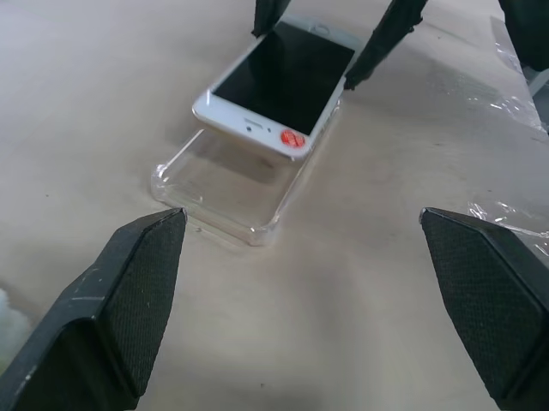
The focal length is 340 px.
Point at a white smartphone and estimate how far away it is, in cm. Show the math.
Location: (273, 100)
Edge pixels: (238, 60), (335, 104)
Span in pixels = sqrt((335 - 238)^2 + (104 - 60)^2) = 107 px
Physical span ≈ 5.4 cm
Depth = focal length * physical span / span in pixels = 340 * 5.4 / 107 = 17.2 cm
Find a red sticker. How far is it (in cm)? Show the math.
Location: (290, 139)
Edge pixels: (281, 134), (303, 145)
Span in pixels = sqrt((303 - 281)^2 + (145 - 134)^2) = 25 px
Physical span ≈ 1.1 cm
Depth = focal length * physical span / span in pixels = 340 * 1.1 / 25 = 15.0 cm
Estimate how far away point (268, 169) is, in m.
0.15
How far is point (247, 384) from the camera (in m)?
0.10
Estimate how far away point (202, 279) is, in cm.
11.7
